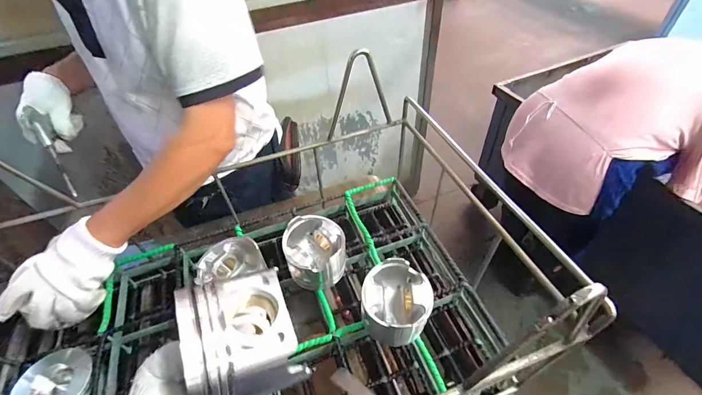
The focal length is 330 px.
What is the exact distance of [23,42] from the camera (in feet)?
2.631

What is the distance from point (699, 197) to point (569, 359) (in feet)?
2.292

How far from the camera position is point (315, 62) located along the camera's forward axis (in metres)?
1.085

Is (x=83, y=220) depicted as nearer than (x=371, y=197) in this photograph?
Yes

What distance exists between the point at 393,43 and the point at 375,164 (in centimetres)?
52.3

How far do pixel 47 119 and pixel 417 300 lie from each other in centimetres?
69.6

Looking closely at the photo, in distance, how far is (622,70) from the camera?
731 mm

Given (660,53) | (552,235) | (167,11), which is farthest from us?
(552,235)

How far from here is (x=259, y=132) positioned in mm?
709

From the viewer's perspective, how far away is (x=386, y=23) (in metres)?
1.168

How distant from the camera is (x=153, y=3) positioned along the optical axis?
1.415 ft

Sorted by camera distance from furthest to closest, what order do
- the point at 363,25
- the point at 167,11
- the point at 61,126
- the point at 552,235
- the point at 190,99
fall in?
the point at 363,25 → the point at 552,235 → the point at 61,126 → the point at 190,99 → the point at 167,11

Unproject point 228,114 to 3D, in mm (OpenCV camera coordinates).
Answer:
(-194, -131, 517)

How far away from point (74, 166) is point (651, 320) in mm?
1901

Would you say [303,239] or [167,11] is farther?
[303,239]

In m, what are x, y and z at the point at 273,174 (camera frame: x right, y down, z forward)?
(-0.188, -0.056, 0.796)

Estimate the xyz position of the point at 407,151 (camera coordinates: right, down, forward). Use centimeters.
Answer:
(27.4, -22.4, 159.4)

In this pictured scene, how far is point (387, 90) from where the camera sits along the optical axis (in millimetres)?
1292

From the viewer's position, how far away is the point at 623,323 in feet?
3.937

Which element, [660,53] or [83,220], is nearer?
[83,220]

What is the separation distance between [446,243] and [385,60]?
88.6 cm

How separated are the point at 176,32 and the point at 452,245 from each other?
1408mm

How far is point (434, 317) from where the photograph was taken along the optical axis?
687 mm
